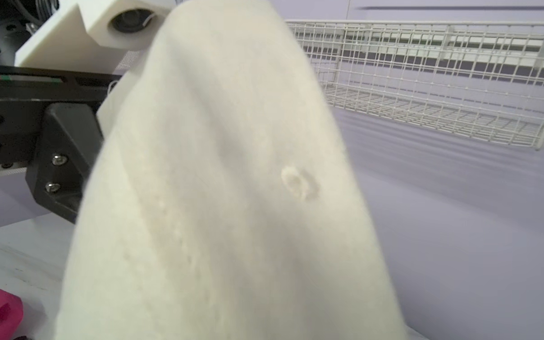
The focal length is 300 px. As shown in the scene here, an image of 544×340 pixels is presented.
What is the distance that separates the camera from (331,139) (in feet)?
0.24

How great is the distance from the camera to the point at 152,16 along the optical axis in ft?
0.41

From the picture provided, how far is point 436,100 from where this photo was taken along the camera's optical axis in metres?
0.45

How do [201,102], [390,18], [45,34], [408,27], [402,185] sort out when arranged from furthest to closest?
[402,185] > [390,18] > [408,27] > [45,34] > [201,102]

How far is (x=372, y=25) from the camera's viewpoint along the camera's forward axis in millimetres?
442

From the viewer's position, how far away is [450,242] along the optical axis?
1.555ft

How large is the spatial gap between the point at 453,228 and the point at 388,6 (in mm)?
305

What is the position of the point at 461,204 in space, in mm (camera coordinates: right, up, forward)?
(256, -45, 456)

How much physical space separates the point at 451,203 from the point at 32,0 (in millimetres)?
515

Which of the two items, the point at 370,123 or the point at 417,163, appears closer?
the point at 417,163

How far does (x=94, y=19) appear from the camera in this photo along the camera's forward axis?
0.371ft

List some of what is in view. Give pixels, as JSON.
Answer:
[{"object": "wire basket", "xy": [437, 79]}]

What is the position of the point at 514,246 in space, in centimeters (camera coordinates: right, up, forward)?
(30.4, -9.2, 42.8)

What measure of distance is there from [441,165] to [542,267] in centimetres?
15.7

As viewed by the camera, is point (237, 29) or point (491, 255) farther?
point (491, 255)

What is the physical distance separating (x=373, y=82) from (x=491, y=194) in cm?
20.8

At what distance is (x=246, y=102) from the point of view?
0.07m

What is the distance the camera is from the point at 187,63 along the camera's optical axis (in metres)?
0.07
